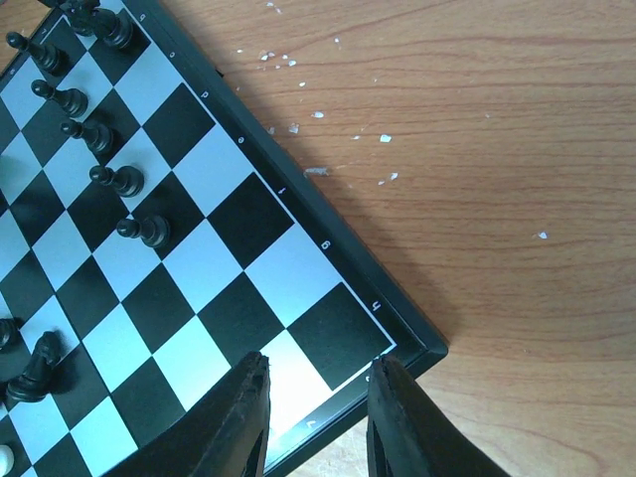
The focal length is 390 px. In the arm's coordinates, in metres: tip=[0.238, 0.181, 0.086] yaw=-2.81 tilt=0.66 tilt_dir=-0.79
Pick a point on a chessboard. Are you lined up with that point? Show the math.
Chessboard: at (259, 268)
Spot straight below the gripper: (373, 334)
Offset right in the picture ≈ -0.048 m
Offset up in the picture ≈ 0.026 m
Picture right, in the arm's axes = (cos(yaw), sin(yaw)) = (cos(-2.81), sin(-2.81)) = (-0.946, -0.326)
Picture up, in the arm's axes = (-sin(yaw), cos(yaw)) = (0.326, -0.946)
Move = offset right × picture right + offset up × picture up = -0.048 × (-0.946, -0.326) + 0.026 × (0.326, -0.946) = (0.054, -0.009) m
Target = tip + move = (0.238, 0.181) + (0.054, -0.009) = (0.292, 0.172) m
Distance to move = √(0.054² + (-0.009)²) = 0.055 m
Lined up (within 0.02 m)? 0.055 ≥ 0.02, so no
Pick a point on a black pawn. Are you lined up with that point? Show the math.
Black pawn: at (126, 179)
Spot straight below the gripper: (373, 334)
Offset right in the picture ≈ -0.114 m
Offset up in the picture ≈ 0.070 m
Picture right, in the arm's axes = (cos(yaw), sin(yaw)) = (cos(-2.81), sin(-2.81)) = (-0.946, -0.326)
Picture up, in the arm's axes = (-sin(yaw), cos(yaw)) = (0.326, -0.946)
Move = offset right × picture right + offset up × picture up = -0.114 × (-0.946, -0.326) + 0.070 × (0.326, -0.946) = (0.131, -0.029) m
Target = tip + move = (0.238, 0.181) + (0.131, -0.029) = (0.369, 0.152) m
Distance to move = √(0.131² + (-0.029)²) = 0.134 m
Lined up (within 0.02 m)? 0.134 ≥ 0.02, so no
